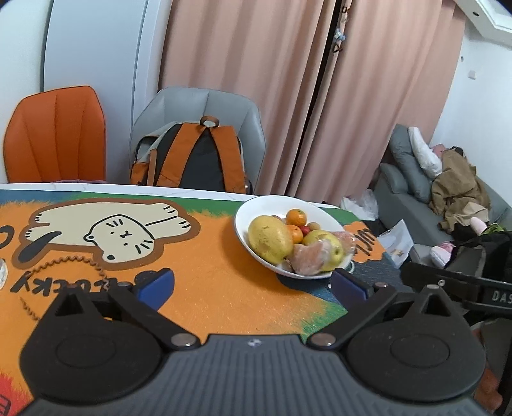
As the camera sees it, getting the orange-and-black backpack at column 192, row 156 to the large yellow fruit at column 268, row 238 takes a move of 20.1 cm to the right, 20.2 cm down and 35.2 cm back.
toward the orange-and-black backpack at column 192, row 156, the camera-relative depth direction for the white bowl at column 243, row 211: farther
